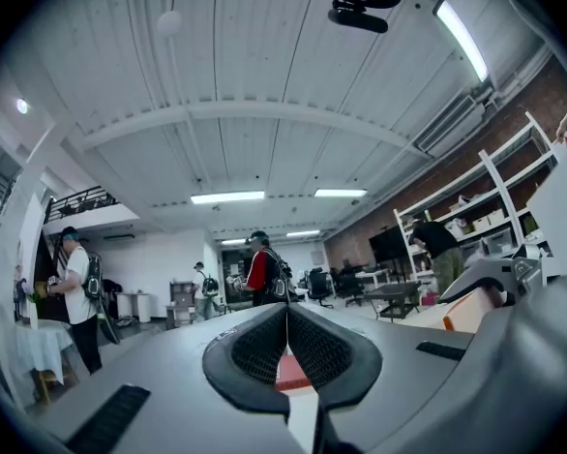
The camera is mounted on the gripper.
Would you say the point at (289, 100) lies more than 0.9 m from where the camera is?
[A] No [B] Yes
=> B
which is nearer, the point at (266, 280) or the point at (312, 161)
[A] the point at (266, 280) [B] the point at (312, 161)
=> A
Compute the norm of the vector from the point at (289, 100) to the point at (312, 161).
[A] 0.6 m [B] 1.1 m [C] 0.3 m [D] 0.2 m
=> B
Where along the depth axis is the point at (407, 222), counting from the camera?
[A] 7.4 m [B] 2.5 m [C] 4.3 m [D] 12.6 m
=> B
